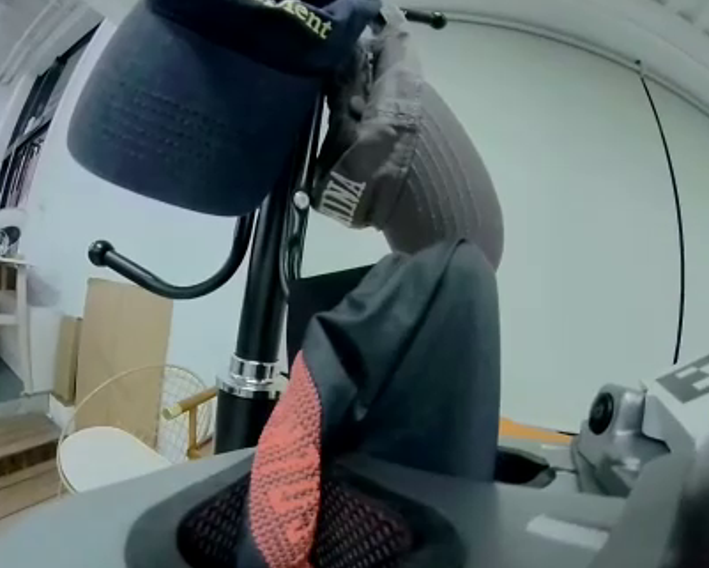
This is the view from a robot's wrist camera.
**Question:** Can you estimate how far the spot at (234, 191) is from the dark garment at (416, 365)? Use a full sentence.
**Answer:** As the crow flies, the dark garment at (416, 365) to the spot at (234, 191) is 111 mm.

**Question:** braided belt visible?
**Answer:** No

